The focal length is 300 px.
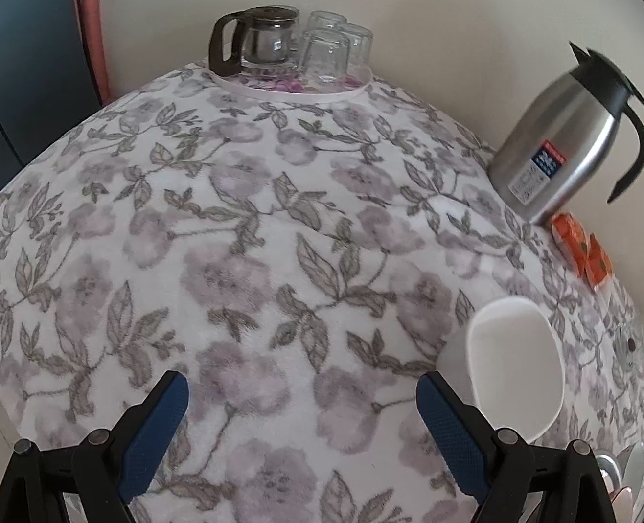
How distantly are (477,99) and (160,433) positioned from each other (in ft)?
1.883

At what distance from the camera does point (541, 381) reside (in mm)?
186

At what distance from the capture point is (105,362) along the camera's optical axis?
171mm

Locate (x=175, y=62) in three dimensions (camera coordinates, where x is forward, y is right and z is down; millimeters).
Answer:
(732, -449, -661)

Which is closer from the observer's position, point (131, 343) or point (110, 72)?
point (131, 343)

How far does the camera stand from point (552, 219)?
326 millimetres

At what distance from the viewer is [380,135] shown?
362 mm

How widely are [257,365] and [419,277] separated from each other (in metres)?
0.157

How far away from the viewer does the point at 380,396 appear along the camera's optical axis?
0.203 metres

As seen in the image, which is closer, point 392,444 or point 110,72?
point 392,444

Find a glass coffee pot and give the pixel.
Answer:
[260,38]

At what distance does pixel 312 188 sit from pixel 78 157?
29.5 cm

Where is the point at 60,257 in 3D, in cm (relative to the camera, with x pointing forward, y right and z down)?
(20.0, -23.9, -1.1)

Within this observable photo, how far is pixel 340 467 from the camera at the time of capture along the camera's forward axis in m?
0.171

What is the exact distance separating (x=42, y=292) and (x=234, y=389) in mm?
200

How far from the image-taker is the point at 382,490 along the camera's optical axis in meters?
0.166

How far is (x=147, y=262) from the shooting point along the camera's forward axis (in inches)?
8.53

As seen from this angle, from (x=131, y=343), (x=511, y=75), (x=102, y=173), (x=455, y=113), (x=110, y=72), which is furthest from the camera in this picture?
(x=110, y=72)
